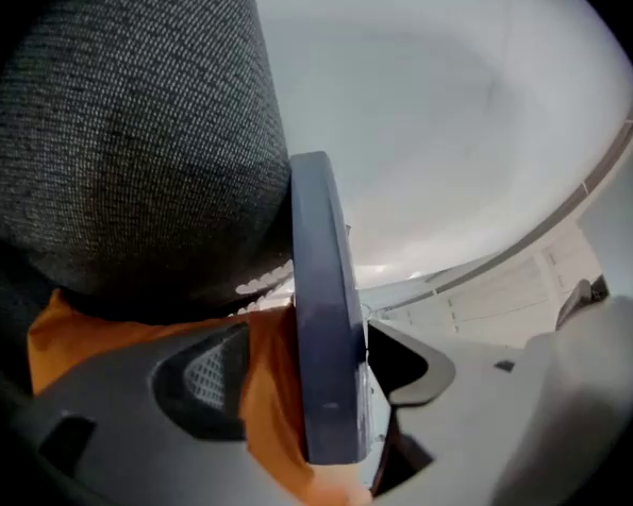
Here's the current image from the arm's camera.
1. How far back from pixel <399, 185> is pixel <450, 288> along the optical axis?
1.729 m
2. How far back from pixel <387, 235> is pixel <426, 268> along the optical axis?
0.449 m
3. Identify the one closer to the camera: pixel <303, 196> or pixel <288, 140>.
pixel <303, 196>
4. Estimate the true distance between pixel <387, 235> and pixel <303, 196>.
0.348 m
